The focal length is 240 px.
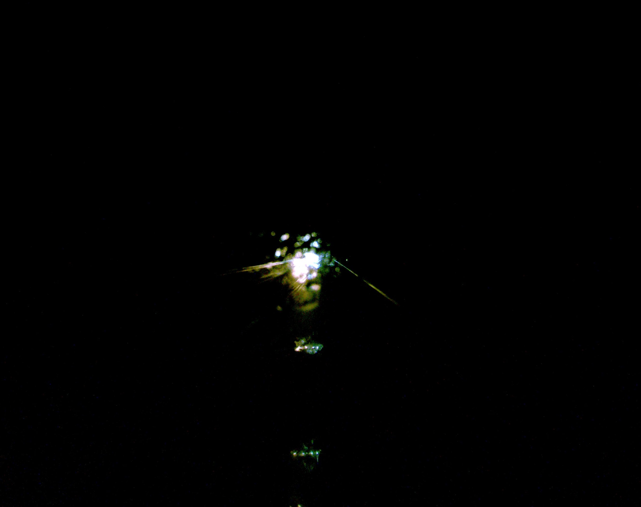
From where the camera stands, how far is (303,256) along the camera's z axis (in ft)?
118

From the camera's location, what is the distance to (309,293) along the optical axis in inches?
366

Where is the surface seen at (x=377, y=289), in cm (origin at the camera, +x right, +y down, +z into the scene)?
(222, 156, 1024)

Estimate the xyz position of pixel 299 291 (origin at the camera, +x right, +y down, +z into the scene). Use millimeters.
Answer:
(-1080, 1601, 10020)

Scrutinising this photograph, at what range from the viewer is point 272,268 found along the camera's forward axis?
25.6 m

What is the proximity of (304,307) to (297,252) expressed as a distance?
2900cm

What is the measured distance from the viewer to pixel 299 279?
1517 centimetres

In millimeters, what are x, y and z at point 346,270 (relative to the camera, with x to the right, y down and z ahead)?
(2053, 1680, 22619)

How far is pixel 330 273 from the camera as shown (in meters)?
19.2

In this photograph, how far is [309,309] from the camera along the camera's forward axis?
680 centimetres

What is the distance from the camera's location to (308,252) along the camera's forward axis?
35.9 meters

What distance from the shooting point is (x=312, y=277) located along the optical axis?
15.8 m

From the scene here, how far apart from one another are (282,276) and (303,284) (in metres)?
4.05

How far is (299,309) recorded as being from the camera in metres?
6.79
